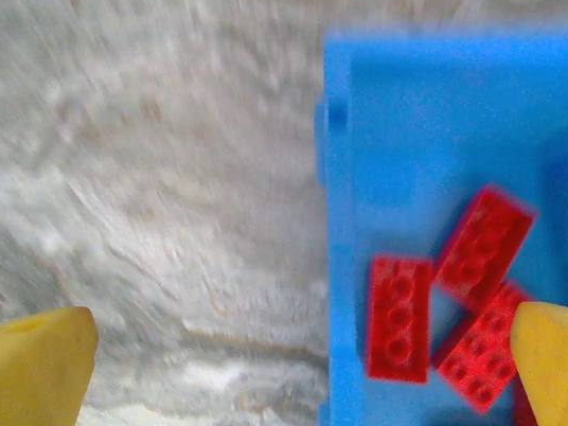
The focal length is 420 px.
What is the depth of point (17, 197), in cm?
28.0
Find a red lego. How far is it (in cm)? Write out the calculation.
Location: (397, 351)
Edges: (397, 380), (401, 259)
Size in pixels = √((401 − 397)² + (380 − 259)²) = 121 px
Real size ≈ 6.3 cm
Depth = focal length × real size / size in pixels = 420 × 6.3 / 121 = 21.9 cm
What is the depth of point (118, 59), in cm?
30.2
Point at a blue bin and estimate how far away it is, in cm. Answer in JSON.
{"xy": [428, 119], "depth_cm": 22.2}
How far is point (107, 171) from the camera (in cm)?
28.1
